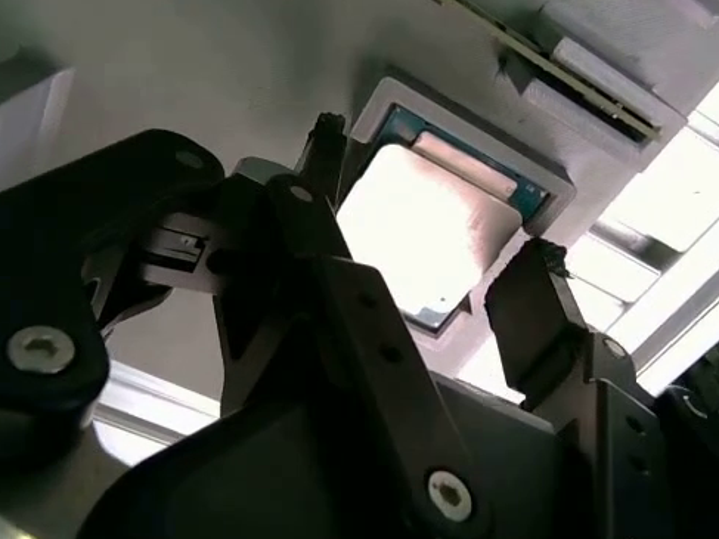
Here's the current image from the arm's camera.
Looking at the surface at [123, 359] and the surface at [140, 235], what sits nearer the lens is the surface at [140, 235].
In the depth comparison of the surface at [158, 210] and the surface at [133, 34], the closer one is the surface at [158, 210].
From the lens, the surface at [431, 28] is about 14 cm away.
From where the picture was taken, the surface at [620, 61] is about 14 cm away.
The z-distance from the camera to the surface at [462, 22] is 14 cm.
